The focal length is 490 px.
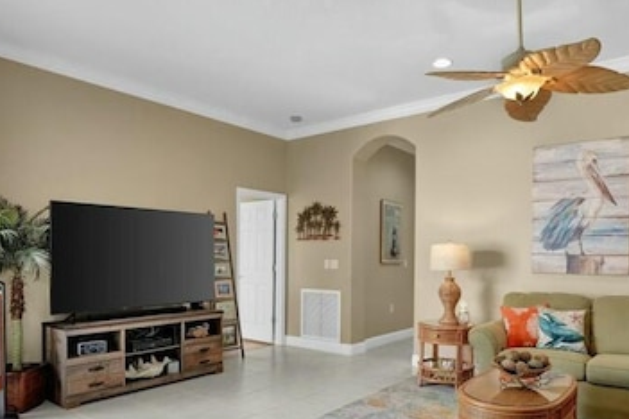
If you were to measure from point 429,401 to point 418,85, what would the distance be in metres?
2.96

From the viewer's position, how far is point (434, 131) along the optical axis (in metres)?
5.26

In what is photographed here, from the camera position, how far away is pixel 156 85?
494 cm

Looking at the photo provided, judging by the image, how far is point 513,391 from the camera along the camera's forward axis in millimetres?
2517

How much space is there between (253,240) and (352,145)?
1.96m

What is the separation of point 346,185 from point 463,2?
9.66 ft

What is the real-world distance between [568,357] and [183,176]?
4.04m

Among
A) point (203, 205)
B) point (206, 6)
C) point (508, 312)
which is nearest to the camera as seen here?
point (206, 6)

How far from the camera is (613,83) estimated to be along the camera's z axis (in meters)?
2.69

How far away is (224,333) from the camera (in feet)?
18.4

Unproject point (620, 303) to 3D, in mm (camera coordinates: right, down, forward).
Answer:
(2428, 755, 3738)

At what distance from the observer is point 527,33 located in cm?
376

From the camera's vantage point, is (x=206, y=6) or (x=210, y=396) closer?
(x=206, y=6)

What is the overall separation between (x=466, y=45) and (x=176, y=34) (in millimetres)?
2250

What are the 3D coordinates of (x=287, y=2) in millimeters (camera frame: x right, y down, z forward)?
(-173, -1338, 3351)

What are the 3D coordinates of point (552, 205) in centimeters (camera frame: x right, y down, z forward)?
(215, -2, 435)

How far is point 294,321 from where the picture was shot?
634 centimetres

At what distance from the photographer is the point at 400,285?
6.92m

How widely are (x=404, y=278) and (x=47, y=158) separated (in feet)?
15.6

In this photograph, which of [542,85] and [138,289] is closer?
[542,85]

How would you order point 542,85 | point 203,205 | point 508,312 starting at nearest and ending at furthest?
point 542,85, point 508,312, point 203,205

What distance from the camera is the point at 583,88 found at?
2.82 metres

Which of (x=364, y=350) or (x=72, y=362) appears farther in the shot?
(x=364, y=350)
